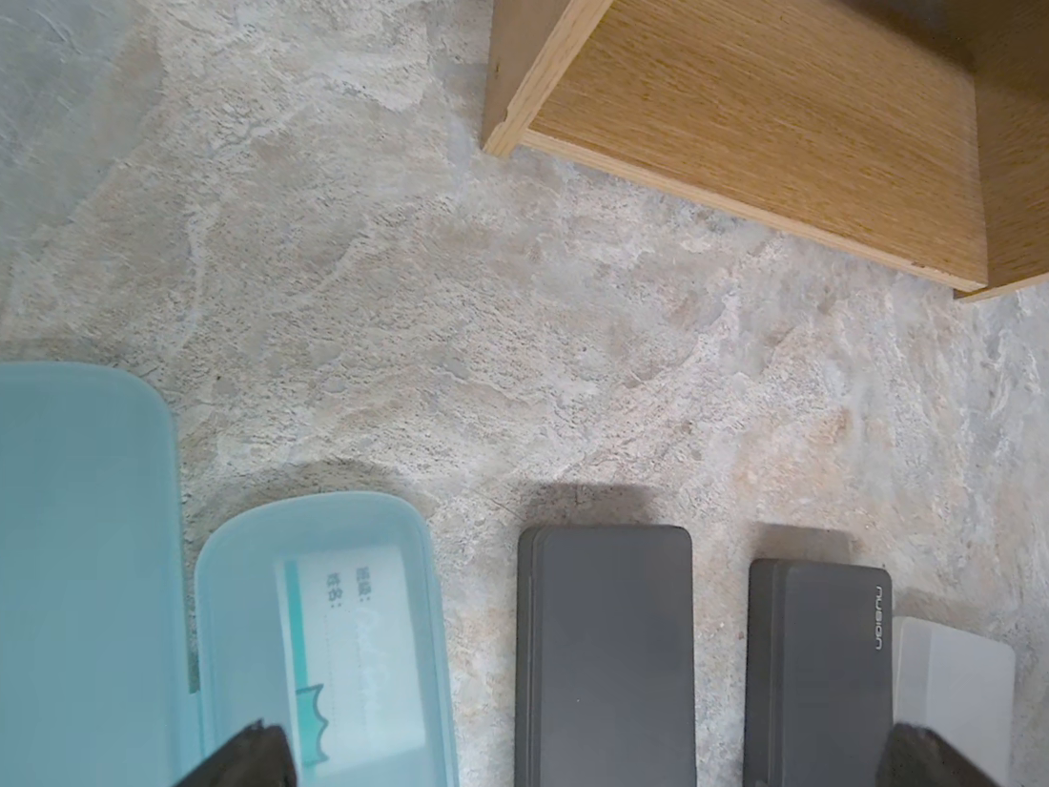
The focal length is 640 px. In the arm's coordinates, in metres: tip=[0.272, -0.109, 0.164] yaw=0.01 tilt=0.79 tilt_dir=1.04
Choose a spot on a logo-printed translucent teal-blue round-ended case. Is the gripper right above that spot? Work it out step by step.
Logo-printed translucent teal-blue round-ended case: pixel (10, 630)
Going straight down, the gripper lands at: (403, 616)
Offset right in the picture: about -0.104 m
Offset up in the picture: about 0.004 m
Picture right, in the arm's axes = (cos(yaw), sin(yaw)) = (cos(0.01), sin(0.01)) = (1.000, 0.010)
Picture up, in the arm's axes = (-sin(yaw), cos(yaw)) = (-0.010, 1.000)
Move = offset right * picture right + offset up * picture up = -0.104 * (1.000, 0.010) + 0.004 * (-0.010, 1.000) = (-0.104, 0.003) m
Target = tip + move = (0.272, -0.109) + (-0.104, 0.003) = (0.168, -0.106) m
Length of the move = sqrt((-0.104)^2 + 0.003^2) = 0.104 m
Lined up (within 0.02 m)? 0.104 >= 0.02, so no
